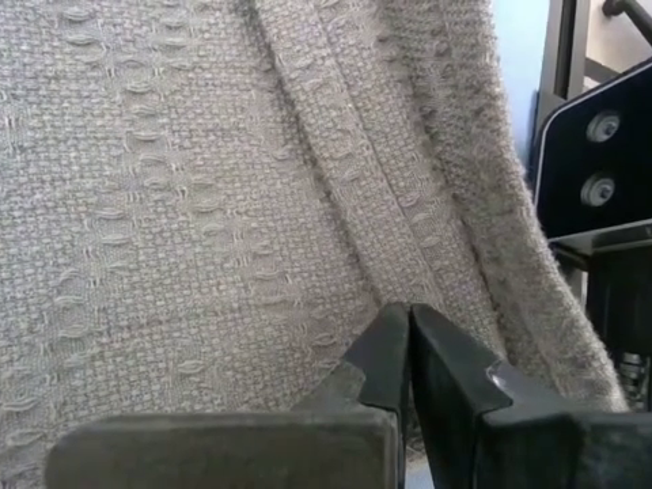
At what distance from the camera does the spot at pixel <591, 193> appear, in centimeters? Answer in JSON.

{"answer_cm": 10.7}

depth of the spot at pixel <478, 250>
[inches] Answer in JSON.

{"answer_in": 4.6}

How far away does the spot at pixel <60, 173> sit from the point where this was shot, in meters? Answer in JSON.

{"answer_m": 0.106}

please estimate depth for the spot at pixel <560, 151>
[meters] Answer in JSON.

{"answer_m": 0.121}

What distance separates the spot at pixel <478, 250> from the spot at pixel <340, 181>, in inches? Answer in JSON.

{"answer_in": 1.6}

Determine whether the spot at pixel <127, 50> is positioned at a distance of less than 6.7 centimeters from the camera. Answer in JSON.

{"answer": false}

